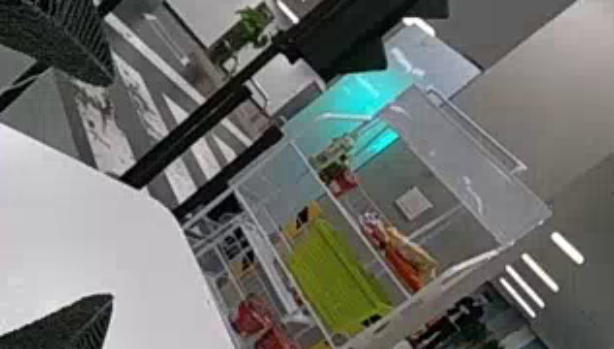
(1) What's the spatial distance between the surface at (510, 92) and the surface at (568, 253)?
Solution: 462cm
(2) Please tell me the depth of the surface at (444, 179) as seen from the camera.
Solution: 156cm
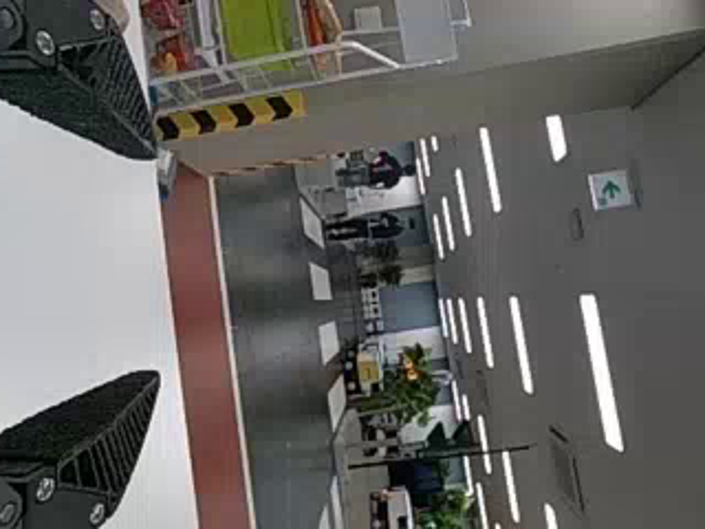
(3) What's the spatial distance between the surface at (234, 252) and the surface at (622, 424)?
Solution: 328cm
(4) Please tell me the depth of the surface at (622, 424) as seen from the camera.
Solution: 375cm
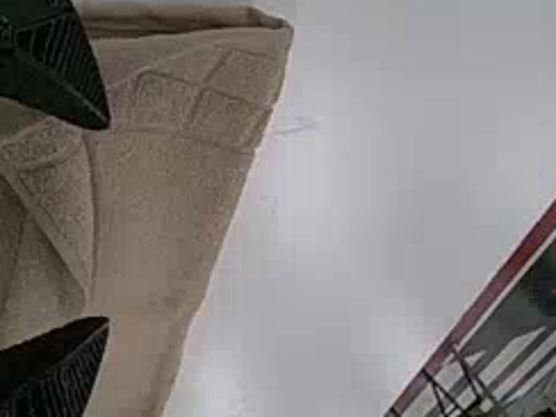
(5) What's the spatial distance between the surface at (215, 96) and the surface at (322, 37)?
Solution: 7cm
(6) Please tell me the depth of the surface at (475, 285) as seen from the camera.
Solution: 61cm
